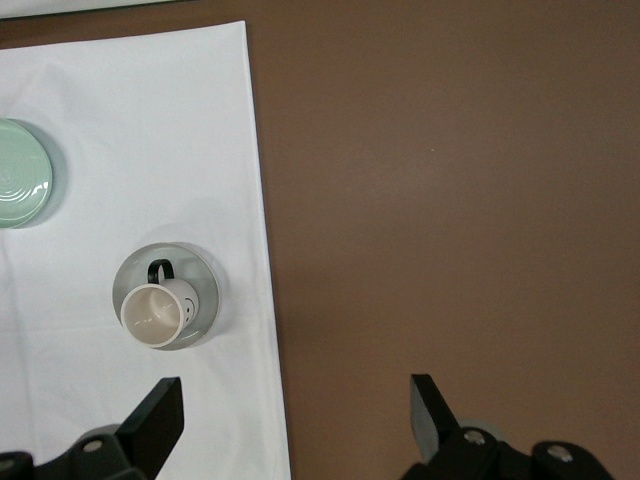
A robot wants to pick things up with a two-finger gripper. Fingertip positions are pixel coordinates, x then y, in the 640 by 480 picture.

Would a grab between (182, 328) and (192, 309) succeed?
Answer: No

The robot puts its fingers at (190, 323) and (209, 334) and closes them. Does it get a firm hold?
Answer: No

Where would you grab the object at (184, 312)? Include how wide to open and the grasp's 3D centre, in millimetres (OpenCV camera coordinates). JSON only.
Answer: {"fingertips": [[171, 303], [204, 313]], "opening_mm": 55, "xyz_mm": [-212, 106, 609]}

